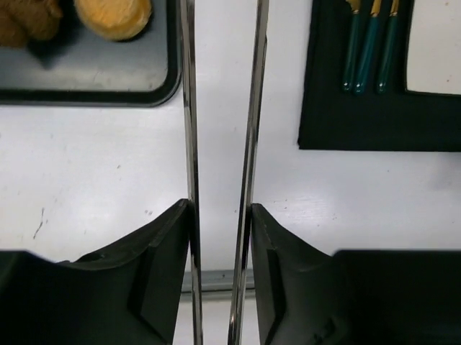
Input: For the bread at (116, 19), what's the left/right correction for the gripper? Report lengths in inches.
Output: left by 3.8 in
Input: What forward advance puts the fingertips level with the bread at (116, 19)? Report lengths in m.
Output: roughly 0.181 m
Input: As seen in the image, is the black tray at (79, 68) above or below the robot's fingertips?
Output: above
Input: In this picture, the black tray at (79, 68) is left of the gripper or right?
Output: left
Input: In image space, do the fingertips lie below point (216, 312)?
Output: no
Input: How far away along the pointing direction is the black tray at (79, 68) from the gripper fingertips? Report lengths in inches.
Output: roughly 7.1 in
